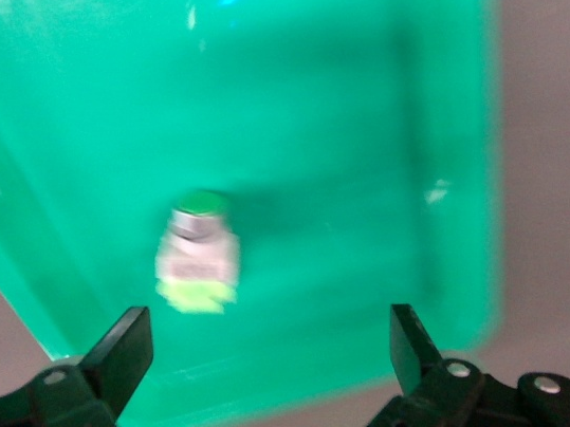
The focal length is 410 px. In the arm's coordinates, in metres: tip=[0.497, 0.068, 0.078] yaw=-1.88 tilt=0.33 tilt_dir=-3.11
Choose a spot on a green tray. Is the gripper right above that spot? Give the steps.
Green tray: at (296, 68)
Going straight down, the gripper lands at: (263, 223)
Offset right in the image ≈ 0.020 m
Offset up in the image ≈ 0.091 m
Image right, in the arm's axes = (cos(yaw), sin(yaw)) = (cos(-1.88), sin(-1.88)) = (-0.304, -0.953)
Image up, in the arm's axes = (-sin(yaw), cos(yaw)) = (0.953, -0.304)
Move = offset right · image right + offset up · image up = 0.020 · (-0.304, -0.953) + 0.091 · (0.953, -0.304) = (0.081, -0.047) m
Target = tip + move = (0.497, 0.068) + (0.081, -0.047) = (0.578, 0.021) m
Length of the move = √(0.081² + (-0.047)²) = 0.094 m
Lined up (within 0.02 m)? 0.094 ≥ 0.02, so no
